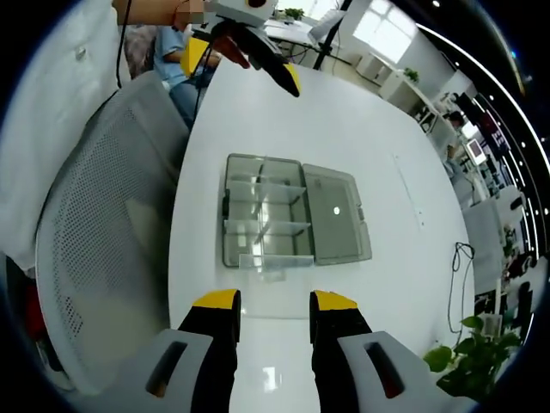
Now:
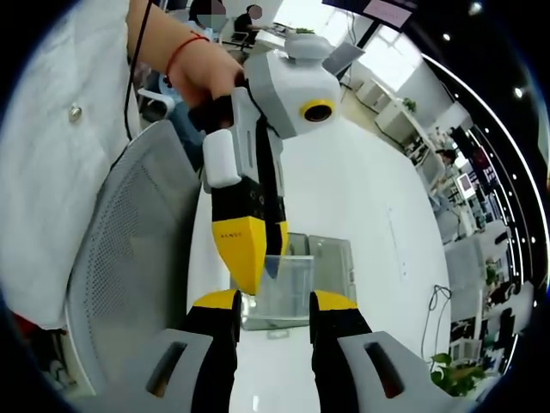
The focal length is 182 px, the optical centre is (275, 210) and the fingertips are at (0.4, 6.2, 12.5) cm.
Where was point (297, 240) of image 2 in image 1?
[290, 168]
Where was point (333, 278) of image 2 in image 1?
[338, 213]
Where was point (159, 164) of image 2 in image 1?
[146, 112]
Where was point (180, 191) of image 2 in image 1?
[167, 138]
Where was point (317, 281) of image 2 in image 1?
[319, 215]
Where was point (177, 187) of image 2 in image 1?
[164, 134]
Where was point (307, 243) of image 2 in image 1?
[301, 172]
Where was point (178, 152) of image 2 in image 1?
[166, 100]
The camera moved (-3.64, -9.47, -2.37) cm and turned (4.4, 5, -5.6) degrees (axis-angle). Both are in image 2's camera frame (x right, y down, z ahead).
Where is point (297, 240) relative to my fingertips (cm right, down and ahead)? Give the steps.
Match in image 1: (290, 168)
Lens distortion: small
Without the rotation = (290, 168) rotated by (-4.4, -5, 5.6) degrees = (277, 183)
Parallax in y = 183 - 240 = -57 px
Pixels from centre = 183 - 210 = -27 px
Depth = (focal length × move down - pixels from centre × move ahead) / parallax = (182 × (-9.47) - (-27) × (-2.37)) / (-57) = (-1723.54 - 63.99) / (-57) = -1787.53 / (-57) = 31.4 cm
Right of the camera = (x - centre x) × depth / focal length = (297 - 275) × 31.4 / 182 = 3.8 cm
Down from the camera = (y - centre y) × depth / focal length = (240 - 210) × 31.4 / 182 = 5.2 cm
From the fingertips = (right, down, depth) - fingertips = (3.8, 5.2, 31.4) - (0.4, 6.2, 12.5) = (3.4, -1.0, 18.9) cm
Is that point where the fingertips would close? no
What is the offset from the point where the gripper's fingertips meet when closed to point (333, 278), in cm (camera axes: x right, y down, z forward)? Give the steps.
Match in image 1: (338, 213)
Lens distortion: too large to triangulate
Estimated depth ≈ 32.6 cm
Right of the camera ≈ 11.4 cm
Down from the camera ≈ 13.3 cm
From the fingertips = (right, down, depth) - fingertips = (11.4, 13.3, 32.6) - (0.4, 6.2, 12.5) = (11.0, 7.1, 20.1) cm
Is that point where the fingertips would close? no
